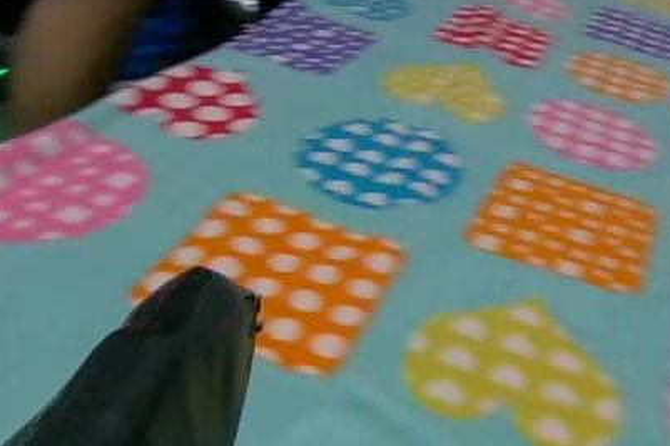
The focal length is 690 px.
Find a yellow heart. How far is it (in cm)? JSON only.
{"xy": [513, 376], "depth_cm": 40.1}
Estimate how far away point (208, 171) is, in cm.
50.8
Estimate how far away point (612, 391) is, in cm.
40.6
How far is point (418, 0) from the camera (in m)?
0.857
